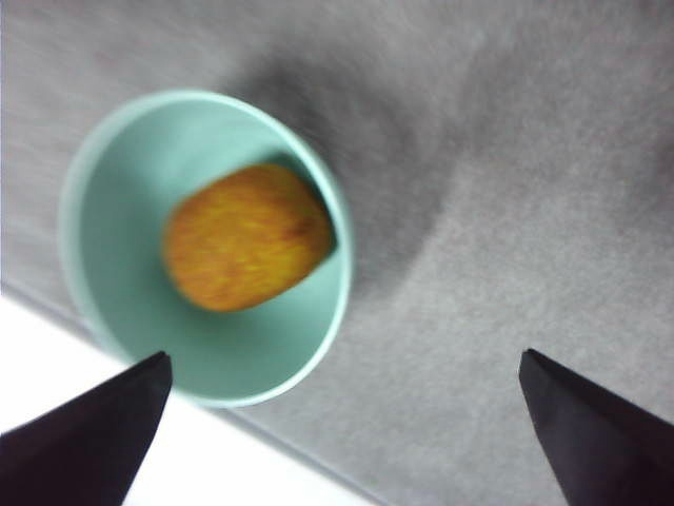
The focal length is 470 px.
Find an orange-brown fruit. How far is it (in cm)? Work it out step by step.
Location: (251, 234)
Edge pixels: (171, 275), (319, 201)
Apparent size = √((319 − 171)² + (275 − 201)²) = 165 px
True size ≈ 7.0 cm
Distance from the camera = focal length × true size / apparent size = 470 × 7.0 / 165 = 19.9 cm
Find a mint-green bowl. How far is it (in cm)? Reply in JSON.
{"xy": [170, 142], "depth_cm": 19.9}
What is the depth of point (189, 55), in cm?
22.4
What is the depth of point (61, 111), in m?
0.251
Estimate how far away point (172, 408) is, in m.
0.274
